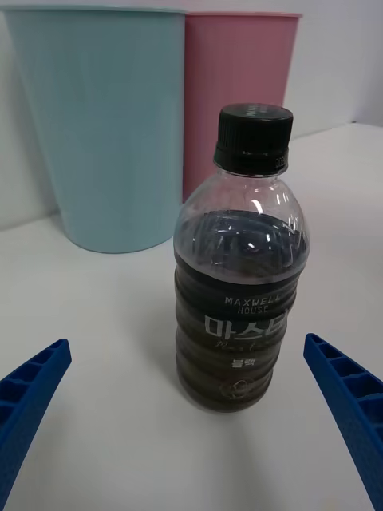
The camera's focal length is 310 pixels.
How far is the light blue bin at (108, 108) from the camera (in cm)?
28.4
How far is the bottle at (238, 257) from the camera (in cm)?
14.9
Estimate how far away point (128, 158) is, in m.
0.296
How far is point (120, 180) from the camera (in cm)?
30.6
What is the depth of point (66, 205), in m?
0.339
